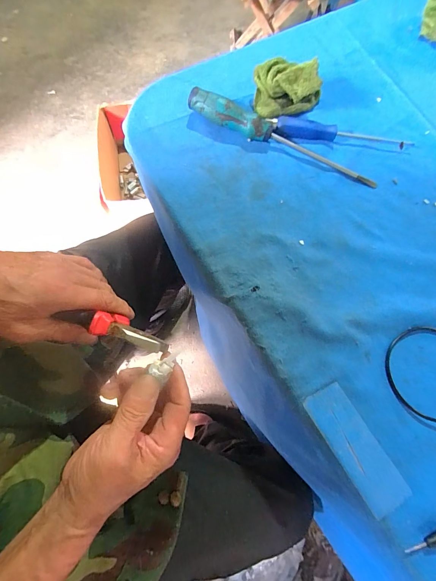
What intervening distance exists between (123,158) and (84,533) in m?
1.151

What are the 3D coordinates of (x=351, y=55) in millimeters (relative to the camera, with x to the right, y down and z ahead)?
(198, -348, 437)

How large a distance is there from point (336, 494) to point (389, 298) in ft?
0.686

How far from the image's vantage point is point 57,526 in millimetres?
226

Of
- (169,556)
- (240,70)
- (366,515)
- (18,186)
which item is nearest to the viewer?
(366,515)

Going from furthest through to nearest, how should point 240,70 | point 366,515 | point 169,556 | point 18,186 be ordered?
point 18,186, point 240,70, point 169,556, point 366,515

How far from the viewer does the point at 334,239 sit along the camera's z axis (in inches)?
13.42

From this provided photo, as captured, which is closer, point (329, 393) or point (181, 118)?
point (329, 393)

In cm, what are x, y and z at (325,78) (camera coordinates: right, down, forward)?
(15.1, -29.9, 41.6)

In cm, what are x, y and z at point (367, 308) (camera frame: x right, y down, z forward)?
(15.8, 1.9, 31.4)

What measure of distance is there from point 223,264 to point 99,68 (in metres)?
1.455

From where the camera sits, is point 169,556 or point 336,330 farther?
point 169,556

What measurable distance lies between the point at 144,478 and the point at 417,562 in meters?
0.240

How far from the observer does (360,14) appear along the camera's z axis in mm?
461

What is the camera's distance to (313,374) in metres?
0.293

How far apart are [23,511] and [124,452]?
0.472 ft

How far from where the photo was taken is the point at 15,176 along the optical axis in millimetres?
1113

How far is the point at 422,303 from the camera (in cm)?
31.9

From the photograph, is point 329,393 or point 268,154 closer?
point 329,393

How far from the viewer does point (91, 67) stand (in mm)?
1268

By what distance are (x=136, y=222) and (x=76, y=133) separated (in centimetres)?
88.8

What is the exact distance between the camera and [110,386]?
0.894 feet

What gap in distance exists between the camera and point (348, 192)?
1.191 ft
